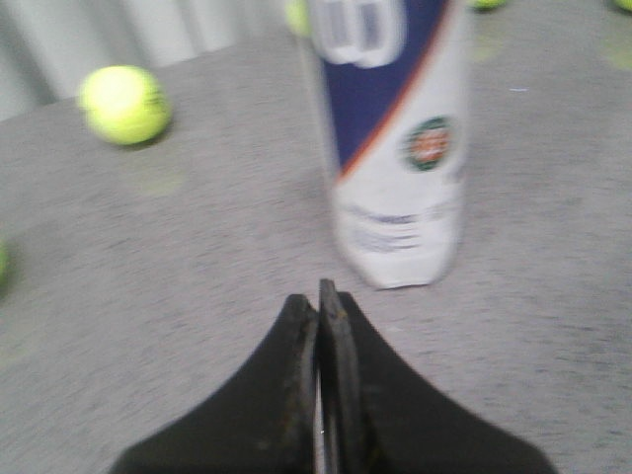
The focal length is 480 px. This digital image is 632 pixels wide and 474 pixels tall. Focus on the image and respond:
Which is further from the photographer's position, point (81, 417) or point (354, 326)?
point (81, 417)

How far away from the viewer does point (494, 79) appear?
44.9 cm

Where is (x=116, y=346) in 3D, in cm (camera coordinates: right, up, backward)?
(-12.7, -8.3, -31.0)

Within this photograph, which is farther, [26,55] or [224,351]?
[26,55]

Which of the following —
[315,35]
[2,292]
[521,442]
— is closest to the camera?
[521,442]

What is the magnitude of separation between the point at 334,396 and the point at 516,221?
0.275m

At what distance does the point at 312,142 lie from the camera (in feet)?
1.403

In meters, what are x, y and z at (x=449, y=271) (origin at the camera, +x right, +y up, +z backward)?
(0.085, -0.036, -0.309)

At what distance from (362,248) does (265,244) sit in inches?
3.85

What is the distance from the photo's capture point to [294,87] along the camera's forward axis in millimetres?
496

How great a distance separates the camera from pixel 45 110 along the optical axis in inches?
21.10

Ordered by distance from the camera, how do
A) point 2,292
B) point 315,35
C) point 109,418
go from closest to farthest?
1. point 315,35
2. point 109,418
3. point 2,292

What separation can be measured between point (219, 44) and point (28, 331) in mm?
373

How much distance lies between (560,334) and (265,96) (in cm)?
34.6

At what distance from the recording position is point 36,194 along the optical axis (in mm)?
434

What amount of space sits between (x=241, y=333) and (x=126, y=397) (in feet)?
0.241

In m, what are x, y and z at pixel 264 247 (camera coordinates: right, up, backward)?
(-0.038, -0.023, -0.350)

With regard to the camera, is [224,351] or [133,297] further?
[133,297]

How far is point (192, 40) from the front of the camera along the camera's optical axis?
548 millimetres

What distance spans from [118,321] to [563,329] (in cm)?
27.3

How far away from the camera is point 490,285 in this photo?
29.8 cm

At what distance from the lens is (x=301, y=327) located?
0.097 metres

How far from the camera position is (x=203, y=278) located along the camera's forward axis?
1.108 ft
